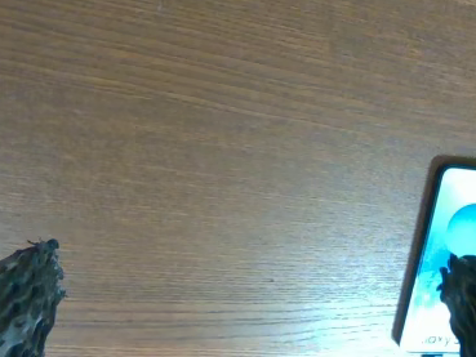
Q: If the gripper moves 10 centimeters in the direction it points, is it still short of the phone located at column 475, row 201, or not?
A: yes
Q: The phone located at column 475, row 201 — left of the gripper or not?
A: no
